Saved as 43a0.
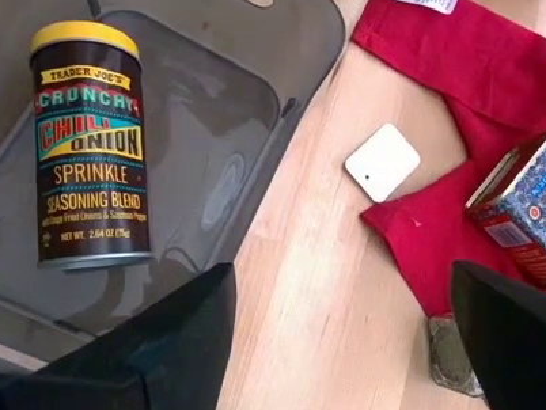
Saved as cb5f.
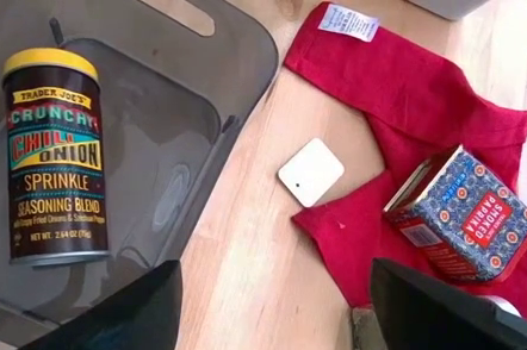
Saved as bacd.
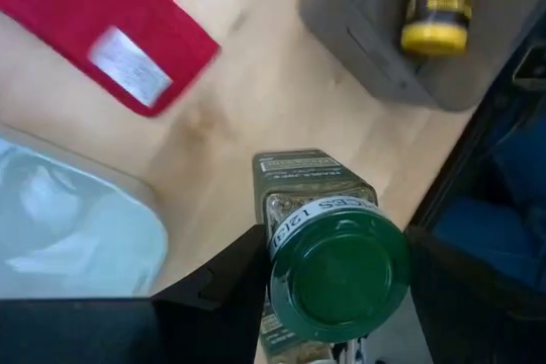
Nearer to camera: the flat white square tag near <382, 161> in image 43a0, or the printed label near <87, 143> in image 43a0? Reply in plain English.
In the comparison between the flat white square tag near <382, 161> in image 43a0 and the printed label near <87, 143> in image 43a0, the closer to the camera is the printed label.
